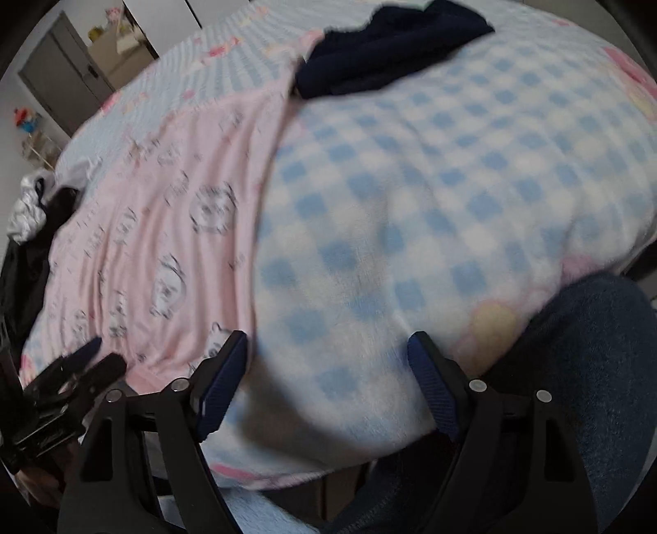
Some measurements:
From the viewpoint of this photo, point (490,117) is fifteen centimetres away.
Measured point to point, point (491,201) and point (435,328) are eight centimetres apart.
The direct distance between point (401,256) and point (490,117) works out to fifteen centimetres.
Point (401,256) lies at roughly thirteen centimetres from the camera.
Relative to the camera, point (539,271) sits at a depth of ten centimetres.
Point (491,201) appears at a camera distance of twelve centimetres.
